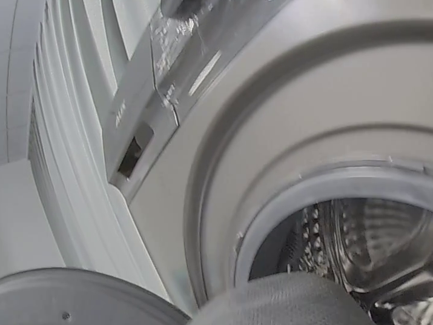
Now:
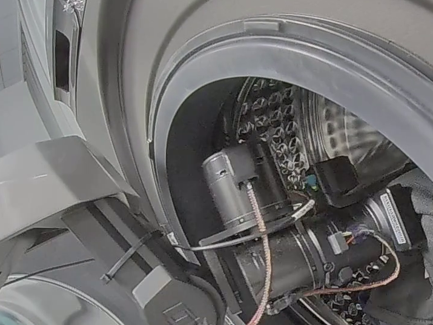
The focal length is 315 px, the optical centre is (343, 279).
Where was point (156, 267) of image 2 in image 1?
moved
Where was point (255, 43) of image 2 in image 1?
[397, 176]
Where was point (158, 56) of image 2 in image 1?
[268, 166]
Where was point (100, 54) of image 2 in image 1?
[196, 153]
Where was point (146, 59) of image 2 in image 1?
[251, 166]
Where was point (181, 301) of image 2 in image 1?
moved
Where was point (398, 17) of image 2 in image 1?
out of view
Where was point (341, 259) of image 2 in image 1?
moved
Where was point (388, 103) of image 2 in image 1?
out of view
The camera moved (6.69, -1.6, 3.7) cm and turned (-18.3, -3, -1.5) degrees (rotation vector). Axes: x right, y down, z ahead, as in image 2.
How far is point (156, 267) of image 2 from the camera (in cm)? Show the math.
Match in image 1: it moved, so can't triangulate
Depth by eye ≈ 19.5 cm
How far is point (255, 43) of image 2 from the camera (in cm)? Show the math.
Match in image 1: (397, 176)
Lens distortion: too large to triangulate
Depth by eye ≈ 9.4 cm
